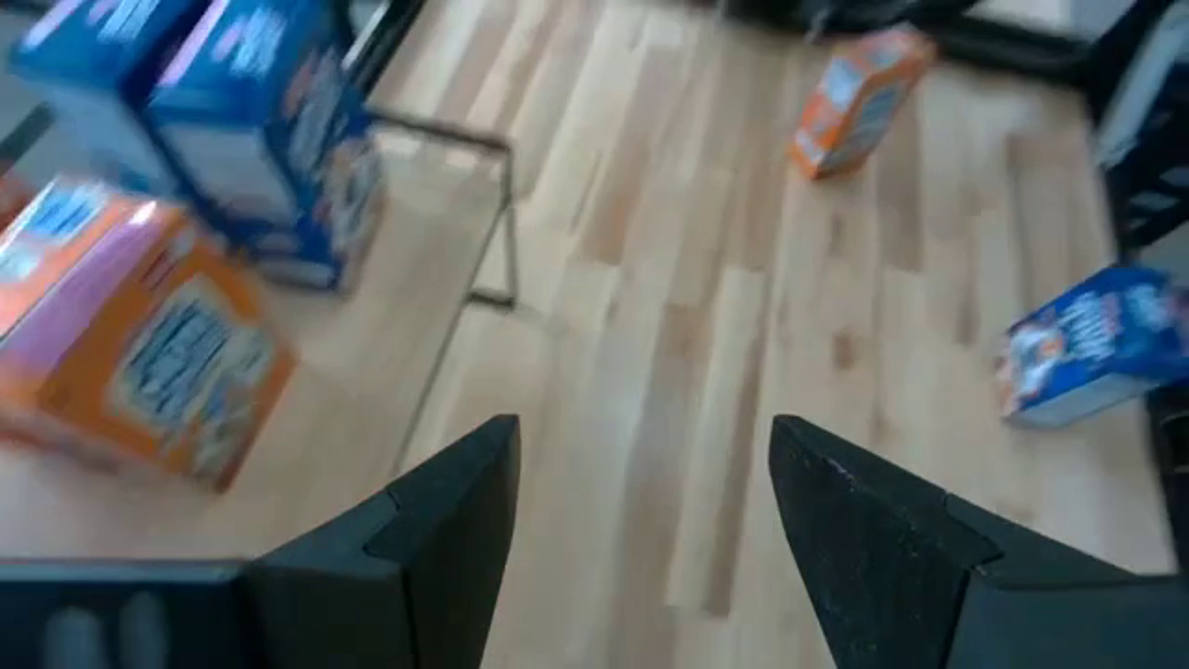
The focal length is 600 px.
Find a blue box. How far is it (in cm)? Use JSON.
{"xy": [1097, 350], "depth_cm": 39.9}
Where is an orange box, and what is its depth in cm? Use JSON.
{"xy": [877, 65], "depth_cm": 47.2}
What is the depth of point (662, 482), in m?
0.43
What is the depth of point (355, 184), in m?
0.29
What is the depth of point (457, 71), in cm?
60.1
